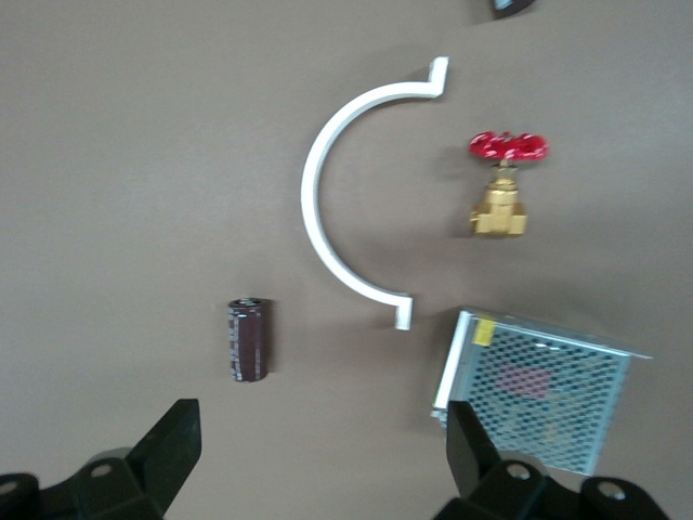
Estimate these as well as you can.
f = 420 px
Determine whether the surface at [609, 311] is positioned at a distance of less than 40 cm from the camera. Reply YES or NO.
YES
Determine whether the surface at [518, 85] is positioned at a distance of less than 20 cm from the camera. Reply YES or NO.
NO
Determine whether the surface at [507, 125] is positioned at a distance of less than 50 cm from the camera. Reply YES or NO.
YES
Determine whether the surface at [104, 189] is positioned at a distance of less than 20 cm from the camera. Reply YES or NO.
NO
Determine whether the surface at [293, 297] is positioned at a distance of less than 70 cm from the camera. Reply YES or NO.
YES
